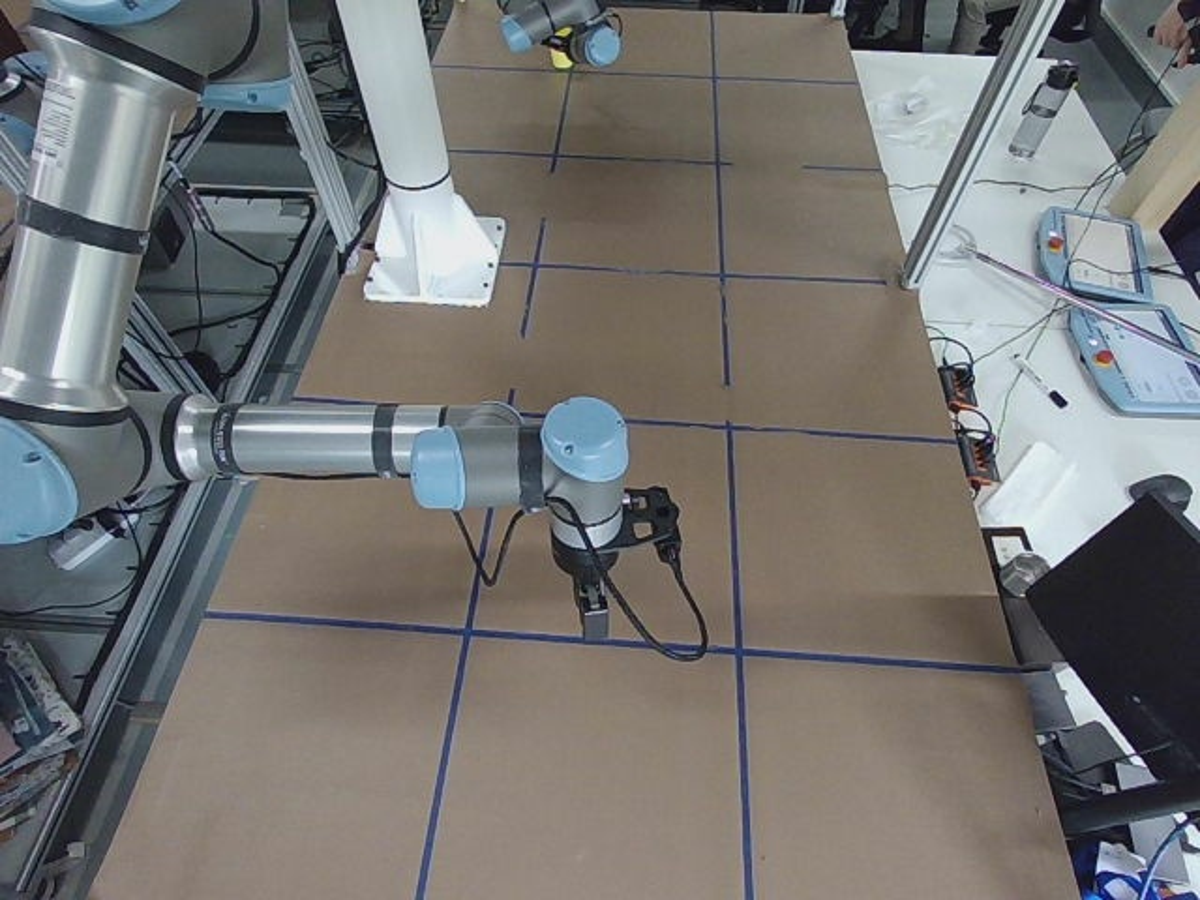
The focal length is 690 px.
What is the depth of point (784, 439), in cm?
122.6
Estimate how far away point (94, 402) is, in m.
0.590
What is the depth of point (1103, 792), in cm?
97.7
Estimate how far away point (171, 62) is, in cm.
53.6
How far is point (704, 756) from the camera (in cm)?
92.8
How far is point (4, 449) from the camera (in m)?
0.545
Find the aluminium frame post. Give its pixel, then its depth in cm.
(1020, 60), 104.5 cm
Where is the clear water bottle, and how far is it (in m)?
(1047, 98), 1.808 m
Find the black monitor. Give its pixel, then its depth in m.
(1122, 606), 0.826 m
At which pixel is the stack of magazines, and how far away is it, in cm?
(42, 730), 152.7 cm
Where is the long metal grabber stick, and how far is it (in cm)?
(962, 242), 168.9 cm
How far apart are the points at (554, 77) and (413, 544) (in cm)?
145.9
